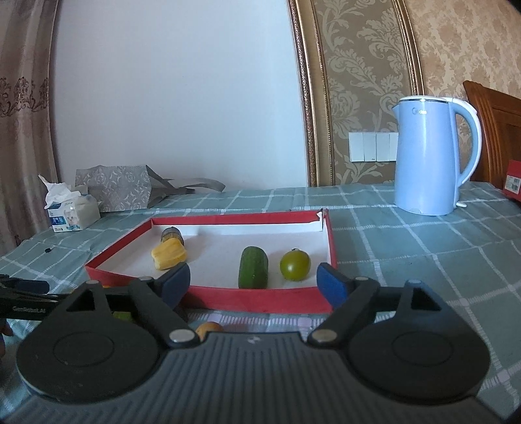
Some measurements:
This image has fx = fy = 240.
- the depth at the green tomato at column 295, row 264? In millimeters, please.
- 251 millimeters
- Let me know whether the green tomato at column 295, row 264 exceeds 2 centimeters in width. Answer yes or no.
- yes
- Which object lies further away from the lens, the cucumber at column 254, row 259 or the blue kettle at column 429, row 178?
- the blue kettle
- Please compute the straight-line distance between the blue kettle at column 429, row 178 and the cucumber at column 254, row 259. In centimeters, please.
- 37 centimeters
